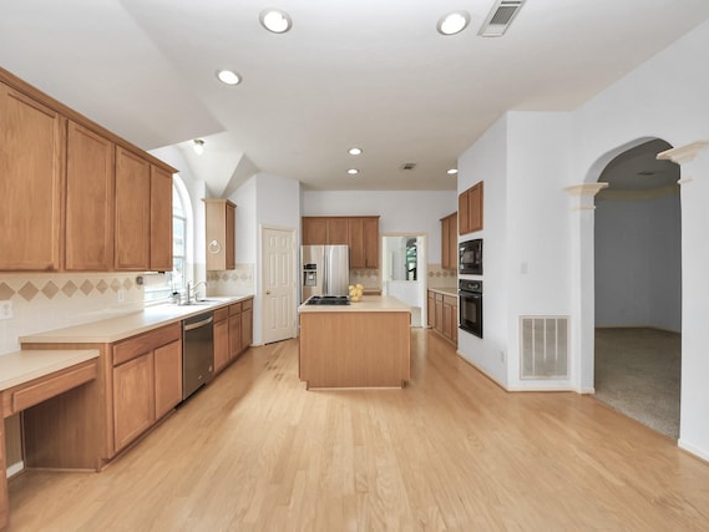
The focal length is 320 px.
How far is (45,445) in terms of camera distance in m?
2.00

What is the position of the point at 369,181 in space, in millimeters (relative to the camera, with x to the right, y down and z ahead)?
(265, -1557, 5871)

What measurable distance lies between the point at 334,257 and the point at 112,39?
412 cm

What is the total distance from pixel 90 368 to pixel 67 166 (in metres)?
1.27

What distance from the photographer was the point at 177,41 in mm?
2153

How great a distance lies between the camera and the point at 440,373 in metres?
3.90

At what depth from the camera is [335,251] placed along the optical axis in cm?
575

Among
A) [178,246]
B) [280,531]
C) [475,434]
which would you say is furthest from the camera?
[178,246]

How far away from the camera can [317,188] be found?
6352mm

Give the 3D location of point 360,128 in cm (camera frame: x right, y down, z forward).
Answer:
(7, -156, 363)

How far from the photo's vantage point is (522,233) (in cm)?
334

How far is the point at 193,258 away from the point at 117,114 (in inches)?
96.5

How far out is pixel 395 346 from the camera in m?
3.41

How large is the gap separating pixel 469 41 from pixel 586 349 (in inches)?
119

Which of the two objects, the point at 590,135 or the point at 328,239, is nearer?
the point at 590,135

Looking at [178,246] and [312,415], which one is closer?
[312,415]

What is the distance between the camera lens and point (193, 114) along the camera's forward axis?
308 cm

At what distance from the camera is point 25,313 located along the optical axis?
202cm

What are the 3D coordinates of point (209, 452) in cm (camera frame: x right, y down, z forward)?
(-101, 130, 220)

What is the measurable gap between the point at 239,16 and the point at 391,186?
179 inches

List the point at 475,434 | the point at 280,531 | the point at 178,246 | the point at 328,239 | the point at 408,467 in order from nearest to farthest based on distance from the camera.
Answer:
the point at 280,531, the point at 408,467, the point at 475,434, the point at 178,246, the point at 328,239

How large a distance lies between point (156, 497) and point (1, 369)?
3.46 feet

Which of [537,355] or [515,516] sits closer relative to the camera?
[515,516]
